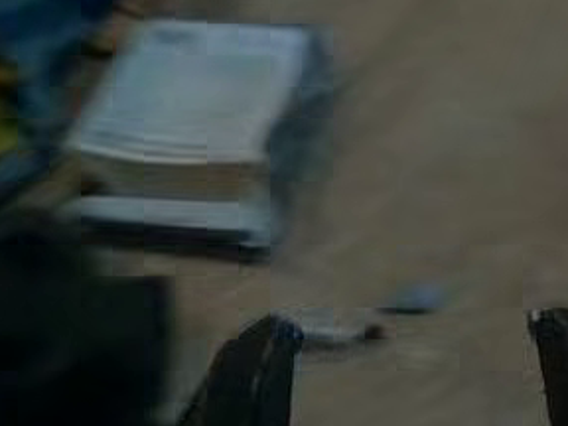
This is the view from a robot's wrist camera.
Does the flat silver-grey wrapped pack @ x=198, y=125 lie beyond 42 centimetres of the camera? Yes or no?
no
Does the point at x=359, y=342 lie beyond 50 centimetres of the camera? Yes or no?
no
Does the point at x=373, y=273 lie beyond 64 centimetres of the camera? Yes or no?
no
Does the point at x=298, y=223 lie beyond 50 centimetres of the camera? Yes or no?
no
